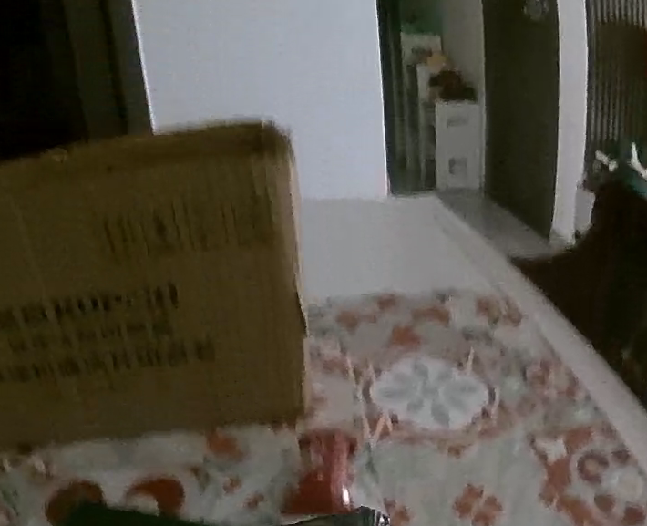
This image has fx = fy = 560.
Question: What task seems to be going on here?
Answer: It looks like items on a table are being handled near a cardboard box, perhaps to pack or unpack it.

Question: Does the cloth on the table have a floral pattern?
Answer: Yes, it does.

Question: How far would I have to move to get from the spot @ (103, 520) to the spot @ (103, 293) in a straight line?
Answer: 4.4 in

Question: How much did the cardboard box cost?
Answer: Can't tell from the photo.

